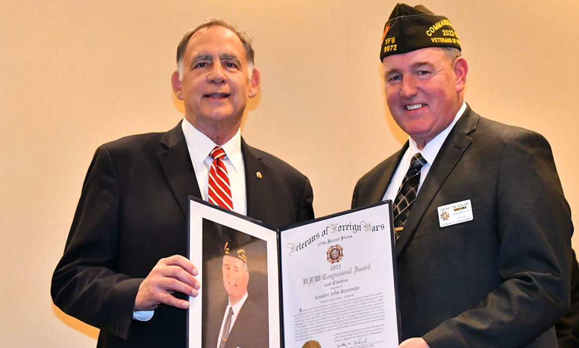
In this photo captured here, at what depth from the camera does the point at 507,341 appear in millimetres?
2375

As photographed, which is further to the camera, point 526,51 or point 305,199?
point 526,51

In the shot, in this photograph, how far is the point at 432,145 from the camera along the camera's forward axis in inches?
116

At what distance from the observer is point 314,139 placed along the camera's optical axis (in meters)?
4.33

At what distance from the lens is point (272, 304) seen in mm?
2662

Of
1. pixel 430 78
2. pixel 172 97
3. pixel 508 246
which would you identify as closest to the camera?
pixel 508 246

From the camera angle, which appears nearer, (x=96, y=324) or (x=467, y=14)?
(x=96, y=324)

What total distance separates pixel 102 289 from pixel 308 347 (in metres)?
0.81

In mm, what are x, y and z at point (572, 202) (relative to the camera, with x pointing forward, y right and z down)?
(4344, 1763, 177)

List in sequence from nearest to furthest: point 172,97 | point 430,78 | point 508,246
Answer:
point 508,246 < point 430,78 < point 172,97

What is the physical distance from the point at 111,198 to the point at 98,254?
23cm

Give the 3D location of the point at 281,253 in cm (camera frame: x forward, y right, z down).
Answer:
(275, -3, 31)

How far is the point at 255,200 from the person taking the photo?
3090mm

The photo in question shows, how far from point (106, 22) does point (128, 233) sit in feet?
5.91

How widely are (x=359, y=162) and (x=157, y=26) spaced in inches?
58.6

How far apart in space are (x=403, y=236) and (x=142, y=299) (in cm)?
102

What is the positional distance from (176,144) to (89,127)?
1186 millimetres

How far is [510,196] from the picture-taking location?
253 cm

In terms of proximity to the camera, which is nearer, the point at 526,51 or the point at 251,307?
the point at 251,307

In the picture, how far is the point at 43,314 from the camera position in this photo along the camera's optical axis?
384 centimetres

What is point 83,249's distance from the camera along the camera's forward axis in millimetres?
2791

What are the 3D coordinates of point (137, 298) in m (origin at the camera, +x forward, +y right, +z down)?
(2.54, -0.56, 0.45)

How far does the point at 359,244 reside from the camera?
8.47 feet
